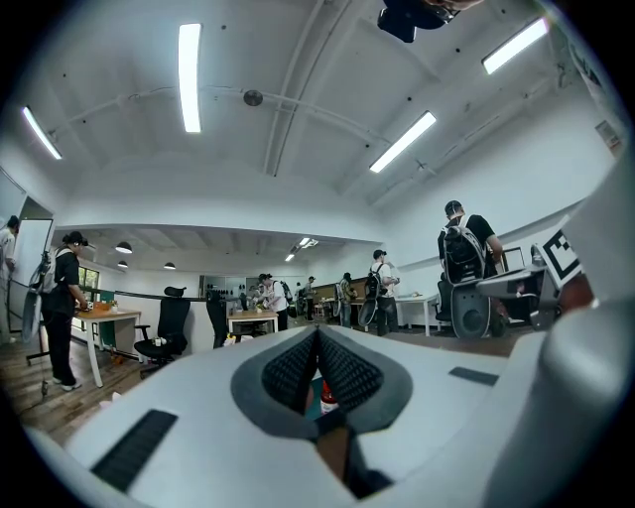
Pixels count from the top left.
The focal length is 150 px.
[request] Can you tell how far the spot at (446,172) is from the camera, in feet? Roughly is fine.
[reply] 7 feet
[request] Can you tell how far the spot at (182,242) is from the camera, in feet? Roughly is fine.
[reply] 14 feet
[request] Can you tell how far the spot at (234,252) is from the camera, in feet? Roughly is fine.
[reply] 17 feet
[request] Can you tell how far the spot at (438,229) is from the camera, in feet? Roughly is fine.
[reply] 8 feet
